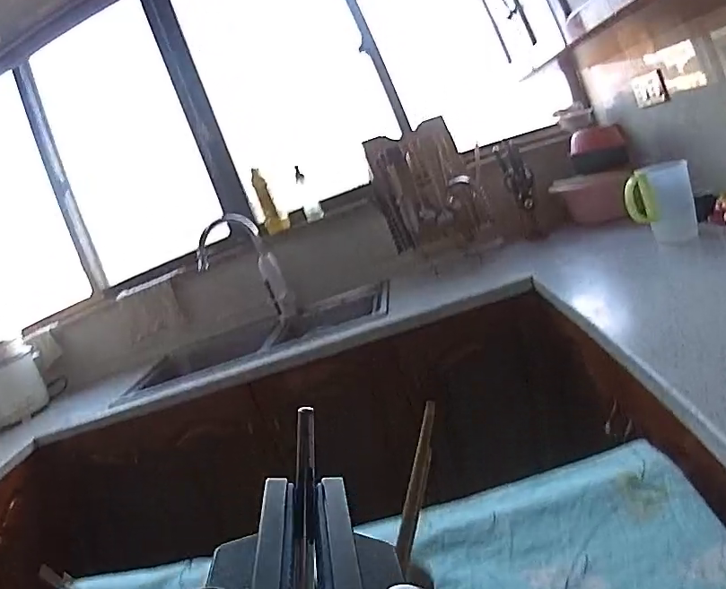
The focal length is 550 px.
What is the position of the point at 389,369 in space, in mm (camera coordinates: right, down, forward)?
(60, 171, 1260)

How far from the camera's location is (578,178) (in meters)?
1.450

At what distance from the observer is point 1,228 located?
1.992 metres

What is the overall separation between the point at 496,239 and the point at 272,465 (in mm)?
886

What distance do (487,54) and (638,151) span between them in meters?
0.618

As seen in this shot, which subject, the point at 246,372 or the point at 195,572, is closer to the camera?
the point at 195,572

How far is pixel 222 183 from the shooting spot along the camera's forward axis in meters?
1.919

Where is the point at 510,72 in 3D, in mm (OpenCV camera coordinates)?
(485, -720, 1644)

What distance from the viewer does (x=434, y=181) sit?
5.005 feet

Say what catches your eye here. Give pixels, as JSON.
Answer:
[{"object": "wooden stick", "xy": [416, 480]}, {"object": "sink", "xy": [268, 335]}, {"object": "thin metal chopstick", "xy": [304, 445]}]

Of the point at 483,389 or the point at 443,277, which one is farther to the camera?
the point at 443,277

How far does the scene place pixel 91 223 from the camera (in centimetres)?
199.3

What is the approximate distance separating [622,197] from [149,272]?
1624 millimetres

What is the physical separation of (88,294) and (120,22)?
1111mm

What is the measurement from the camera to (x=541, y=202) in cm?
155.5

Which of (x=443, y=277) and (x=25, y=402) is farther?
(x=25, y=402)

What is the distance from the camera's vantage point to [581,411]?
105.6 cm

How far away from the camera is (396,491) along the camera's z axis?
51.92 inches
